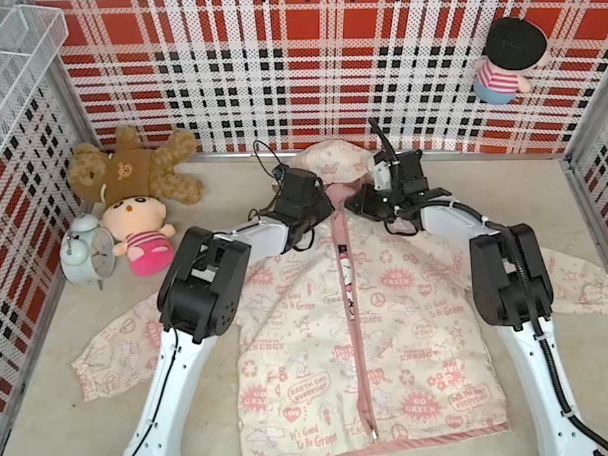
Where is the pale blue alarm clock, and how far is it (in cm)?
(87, 252), 93.2 cm
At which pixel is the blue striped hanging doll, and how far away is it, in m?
(515, 45), 0.940 m
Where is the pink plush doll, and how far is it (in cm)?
(141, 228), 101.1 cm
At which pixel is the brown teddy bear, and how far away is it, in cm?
(96, 174), 107.5 cm
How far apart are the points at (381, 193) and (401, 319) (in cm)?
25.3
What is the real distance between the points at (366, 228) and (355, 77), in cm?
33.9
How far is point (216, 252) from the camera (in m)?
0.699
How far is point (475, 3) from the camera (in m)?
0.979
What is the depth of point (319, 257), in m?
1.043
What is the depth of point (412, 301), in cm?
97.5
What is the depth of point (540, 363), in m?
0.677
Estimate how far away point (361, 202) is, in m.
1.023
